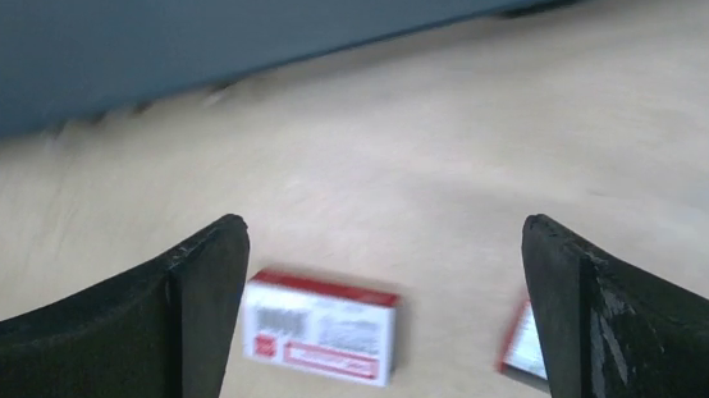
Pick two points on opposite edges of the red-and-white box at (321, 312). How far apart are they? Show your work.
Real size ~ 4.2 cm
Endpoints: (309, 371), (328, 280)
Size in the image = sqrt((328 - 309)**2 + (371 - 280)**2) = 93 px
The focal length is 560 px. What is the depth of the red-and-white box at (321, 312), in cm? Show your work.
Distance from the camera = focal length * real size / size in the image = 560 * 4.2 / 93 = 25.3 cm
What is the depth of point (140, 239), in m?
0.278
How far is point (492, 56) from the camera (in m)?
0.214
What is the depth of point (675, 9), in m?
0.194
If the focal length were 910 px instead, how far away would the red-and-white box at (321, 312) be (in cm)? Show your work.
Distance from the camera = focal length * real size / size in the image = 910 * 4.2 / 93 = 41.1 cm
